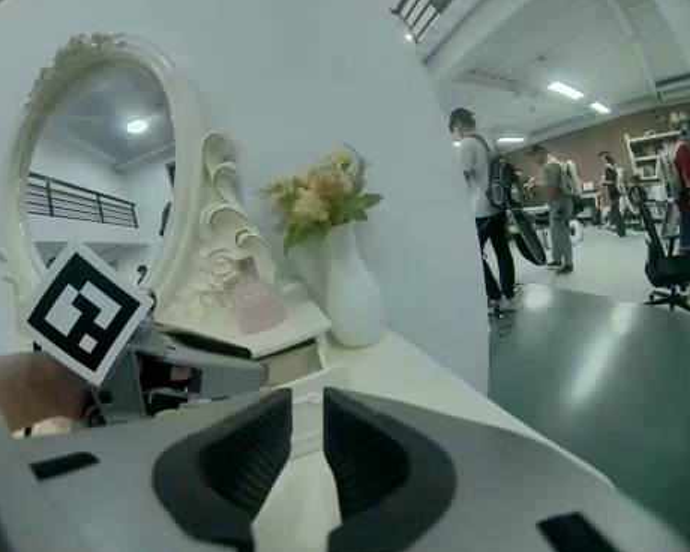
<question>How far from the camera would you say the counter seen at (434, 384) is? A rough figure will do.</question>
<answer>24 cm</answer>
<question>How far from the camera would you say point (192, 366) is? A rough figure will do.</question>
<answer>13 cm</answer>
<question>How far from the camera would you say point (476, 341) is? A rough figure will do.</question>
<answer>58 cm</answer>
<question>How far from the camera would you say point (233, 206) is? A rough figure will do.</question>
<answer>33 cm</answer>
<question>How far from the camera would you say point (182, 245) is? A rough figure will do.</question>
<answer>30 cm</answer>
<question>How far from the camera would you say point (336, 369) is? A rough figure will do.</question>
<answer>20 cm</answer>
